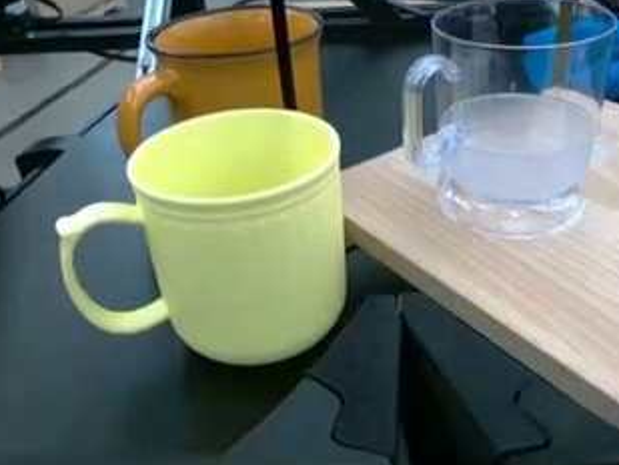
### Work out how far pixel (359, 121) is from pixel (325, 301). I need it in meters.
0.247 meters

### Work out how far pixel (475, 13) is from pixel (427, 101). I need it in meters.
0.056 meters

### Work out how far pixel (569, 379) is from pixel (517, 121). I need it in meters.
0.094 meters

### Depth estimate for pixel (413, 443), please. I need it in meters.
Close to 0.090 meters.

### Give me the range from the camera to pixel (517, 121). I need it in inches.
Looks like 9.4 inches.

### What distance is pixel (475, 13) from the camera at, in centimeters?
Roughly 26.8 centimeters.

